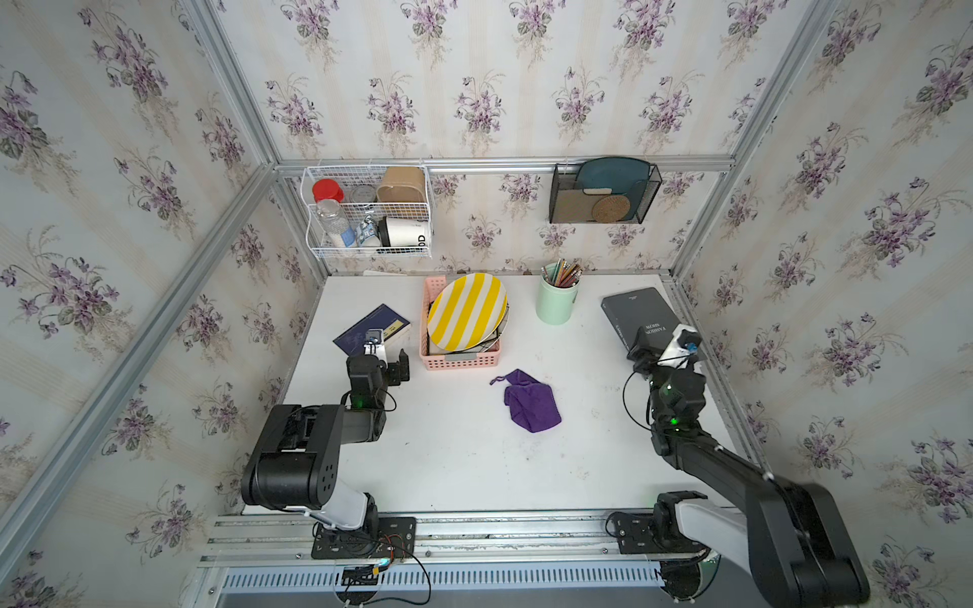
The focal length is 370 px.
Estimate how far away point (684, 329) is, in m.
0.705
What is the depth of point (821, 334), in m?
0.751
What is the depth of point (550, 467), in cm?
84.4
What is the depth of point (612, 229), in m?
1.159
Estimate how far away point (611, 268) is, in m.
1.273
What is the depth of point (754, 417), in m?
0.938
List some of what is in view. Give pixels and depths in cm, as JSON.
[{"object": "white mug with black print", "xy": [392, 231], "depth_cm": 93.9}, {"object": "teal plate in organizer", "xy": [599, 176], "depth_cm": 93.9}, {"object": "clear plastic bottle", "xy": [332, 220], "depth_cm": 87.6}, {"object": "red capped jar", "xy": [322, 189], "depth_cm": 93.3}, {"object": "round woven coaster", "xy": [607, 209], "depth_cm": 99.1}]
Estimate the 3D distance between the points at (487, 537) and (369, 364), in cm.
42.9
